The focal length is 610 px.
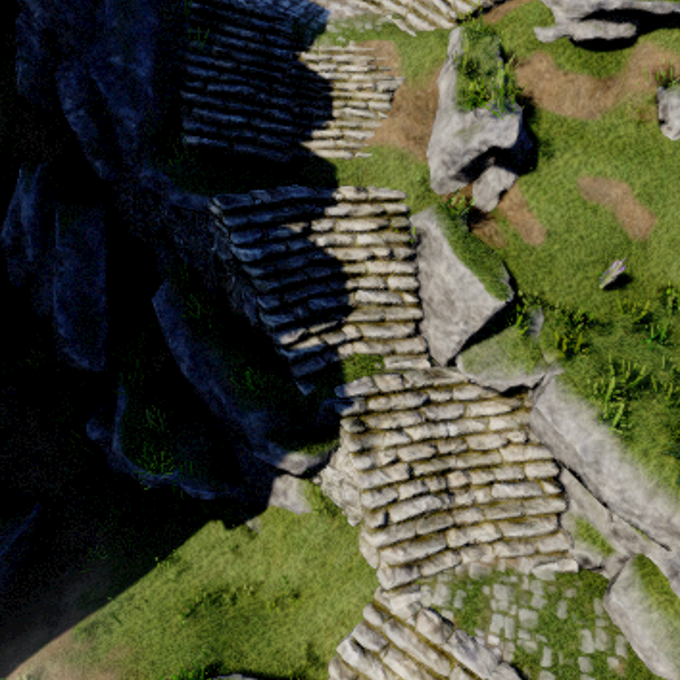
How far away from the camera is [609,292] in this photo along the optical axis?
12502 millimetres

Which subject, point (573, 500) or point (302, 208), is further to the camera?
point (302, 208)

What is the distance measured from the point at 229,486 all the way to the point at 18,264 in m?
7.15

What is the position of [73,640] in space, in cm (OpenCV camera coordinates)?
(-477, 548, 1157)

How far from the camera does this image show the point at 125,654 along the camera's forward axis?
1098 cm

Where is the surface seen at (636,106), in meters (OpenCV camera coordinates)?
(6.78, -5.29, 13.50)

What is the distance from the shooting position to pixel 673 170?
509 inches

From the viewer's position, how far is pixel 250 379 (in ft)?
37.0

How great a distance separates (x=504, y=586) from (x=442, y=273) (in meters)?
5.92

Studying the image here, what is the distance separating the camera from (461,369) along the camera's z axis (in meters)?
11.7

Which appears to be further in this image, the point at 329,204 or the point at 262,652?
the point at 329,204

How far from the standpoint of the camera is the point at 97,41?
523 inches

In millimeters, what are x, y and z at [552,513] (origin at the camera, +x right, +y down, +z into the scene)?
(3998, 3247, 11020)

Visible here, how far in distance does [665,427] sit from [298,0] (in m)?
12.9

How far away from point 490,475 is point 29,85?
1233 cm

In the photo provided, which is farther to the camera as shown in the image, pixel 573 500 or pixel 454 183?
pixel 454 183

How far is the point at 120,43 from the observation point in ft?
43.4

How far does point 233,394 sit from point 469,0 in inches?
428

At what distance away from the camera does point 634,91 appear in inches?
532

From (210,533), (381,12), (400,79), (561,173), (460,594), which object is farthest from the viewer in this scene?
(381,12)

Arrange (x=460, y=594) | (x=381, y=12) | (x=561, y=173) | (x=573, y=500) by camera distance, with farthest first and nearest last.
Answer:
1. (x=381, y=12)
2. (x=561, y=173)
3. (x=573, y=500)
4. (x=460, y=594)

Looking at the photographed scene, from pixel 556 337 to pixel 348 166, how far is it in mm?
5724

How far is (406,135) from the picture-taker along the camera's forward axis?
1345 cm
